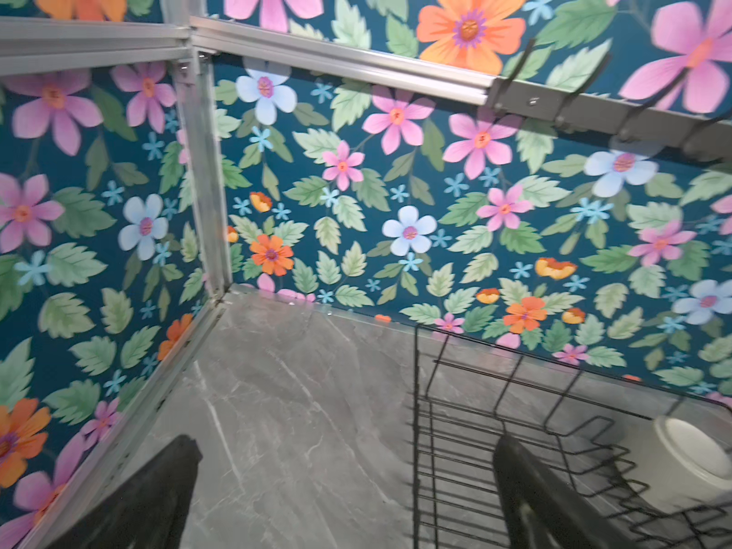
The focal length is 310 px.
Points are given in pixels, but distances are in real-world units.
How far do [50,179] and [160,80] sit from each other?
0.625 ft

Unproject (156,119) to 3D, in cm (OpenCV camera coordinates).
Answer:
(-28.0, -19.3, 39.4)

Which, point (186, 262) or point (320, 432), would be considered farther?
point (186, 262)

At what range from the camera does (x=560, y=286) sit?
55.0cm

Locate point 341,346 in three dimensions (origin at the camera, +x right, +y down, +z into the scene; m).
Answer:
(-0.046, 0.120, 0.544)

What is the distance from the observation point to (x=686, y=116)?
0.369m

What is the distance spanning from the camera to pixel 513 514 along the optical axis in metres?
0.083

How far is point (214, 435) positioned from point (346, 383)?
197 mm

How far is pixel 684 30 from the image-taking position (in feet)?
1.158

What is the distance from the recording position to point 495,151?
0.446 metres

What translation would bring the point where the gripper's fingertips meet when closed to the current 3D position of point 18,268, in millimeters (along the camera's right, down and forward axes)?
(-320, -56, 174)

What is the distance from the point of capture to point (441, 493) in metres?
0.397

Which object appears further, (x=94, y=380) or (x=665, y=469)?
(x=665, y=469)

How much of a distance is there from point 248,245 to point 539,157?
497 mm

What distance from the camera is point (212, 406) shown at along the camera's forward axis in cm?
42.1

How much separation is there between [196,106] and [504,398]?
64.3cm

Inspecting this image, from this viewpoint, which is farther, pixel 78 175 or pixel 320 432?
pixel 320 432

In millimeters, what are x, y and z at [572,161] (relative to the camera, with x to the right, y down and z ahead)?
(286, -147, 444)

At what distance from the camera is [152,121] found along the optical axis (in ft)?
1.283

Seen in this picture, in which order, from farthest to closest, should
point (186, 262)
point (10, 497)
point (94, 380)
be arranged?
1. point (186, 262)
2. point (94, 380)
3. point (10, 497)

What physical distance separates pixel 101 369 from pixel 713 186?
847 mm

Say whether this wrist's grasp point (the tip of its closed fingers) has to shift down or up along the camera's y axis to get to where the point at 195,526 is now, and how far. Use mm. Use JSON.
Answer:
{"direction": "down", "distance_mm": 205}

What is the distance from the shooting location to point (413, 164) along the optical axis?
466mm

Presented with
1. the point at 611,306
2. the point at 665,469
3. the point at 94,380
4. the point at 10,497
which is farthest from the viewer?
the point at 611,306

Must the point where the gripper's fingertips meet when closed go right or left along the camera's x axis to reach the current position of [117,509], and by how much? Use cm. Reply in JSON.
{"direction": "left", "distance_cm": 4.8}

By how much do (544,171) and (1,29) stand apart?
0.574 meters

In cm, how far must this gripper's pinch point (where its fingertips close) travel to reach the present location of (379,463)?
36.6
